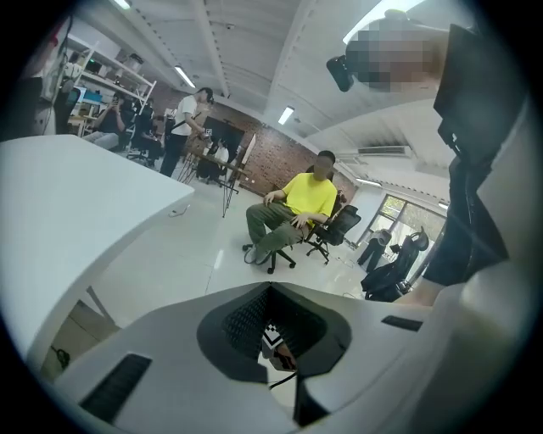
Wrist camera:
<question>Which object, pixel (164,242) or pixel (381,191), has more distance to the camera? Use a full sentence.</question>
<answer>Depth comparison of pixel (164,242) and pixel (381,191): the farther is pixel (381,191).</answer>
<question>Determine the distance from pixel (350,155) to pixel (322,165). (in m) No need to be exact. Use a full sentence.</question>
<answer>From pixel (350,155) to pixel (322,165) it is 3.6 meters.</answer>
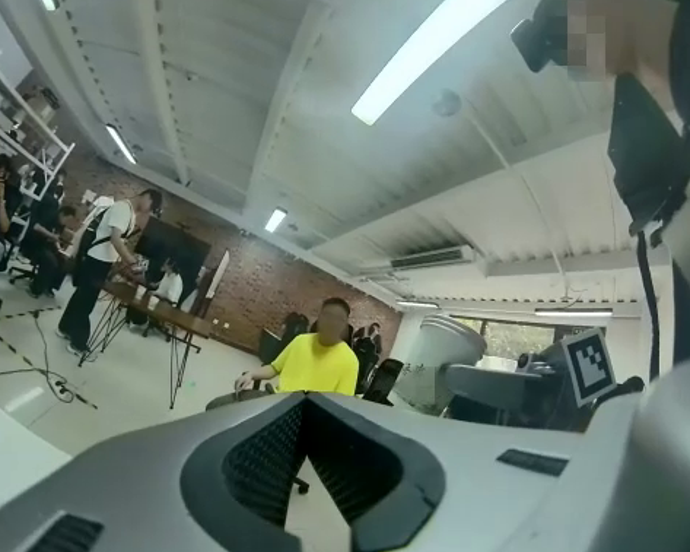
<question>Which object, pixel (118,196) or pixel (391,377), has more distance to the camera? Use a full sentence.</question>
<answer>Depth comparison of pixel (118,196) and pixel (391,377): the farther is pixel (118,196).</answer>
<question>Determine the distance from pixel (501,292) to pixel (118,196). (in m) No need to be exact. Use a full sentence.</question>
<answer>From pixel (501,292) to pixel (118,196) it is 8.3 meters.</answer>
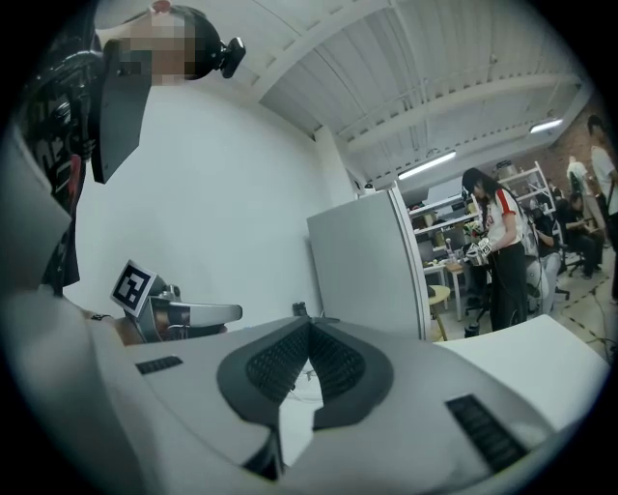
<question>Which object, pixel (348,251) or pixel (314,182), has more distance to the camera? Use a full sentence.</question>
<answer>Depth comparison of pixel (348,251) and pixel (314,182): the farther is pixel (314,182).</answer>
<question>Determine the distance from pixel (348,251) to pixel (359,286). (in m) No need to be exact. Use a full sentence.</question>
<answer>From pixel (348,251) to pixel (359,286) it is 0.2 meters.</answer>
